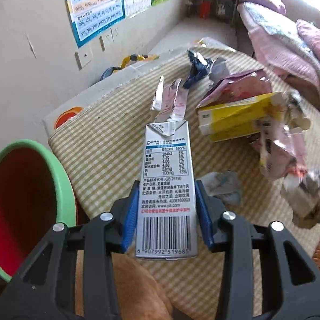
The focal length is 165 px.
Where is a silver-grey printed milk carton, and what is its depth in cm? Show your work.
Position in the image: (166, 190)
Edge pixels: (138, 188), (195, 188)
Size in pixels = 195 - 138 = 57 px
Physical size ≈ 3.7 cm
Depth = focal length * physical size / size in pixels = 165 * 3.7 / 57 = 10.7 cm
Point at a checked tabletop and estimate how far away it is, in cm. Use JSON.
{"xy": [105, 147], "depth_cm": 23.8}
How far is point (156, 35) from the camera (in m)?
1.191
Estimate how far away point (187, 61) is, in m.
0.361
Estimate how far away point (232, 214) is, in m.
0.077
